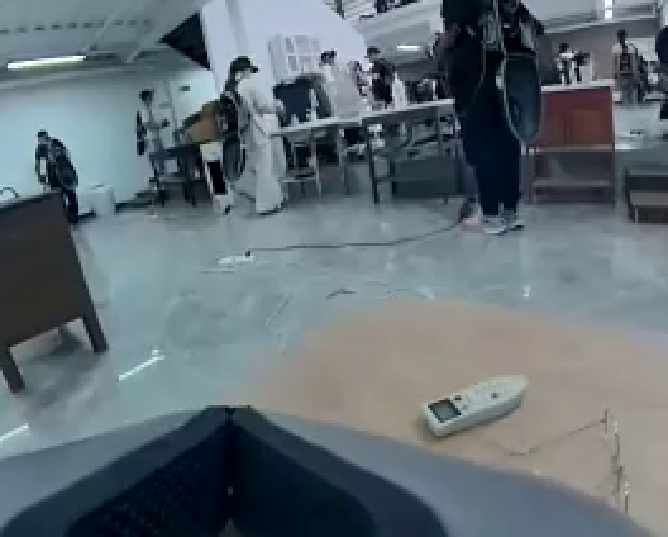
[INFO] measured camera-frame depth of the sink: not in frame
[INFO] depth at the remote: 0.43 metres
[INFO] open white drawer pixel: open white drawer not visible
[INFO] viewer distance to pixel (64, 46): 3.71 metres
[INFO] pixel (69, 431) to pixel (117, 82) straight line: 5.78 metres
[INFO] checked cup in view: nope
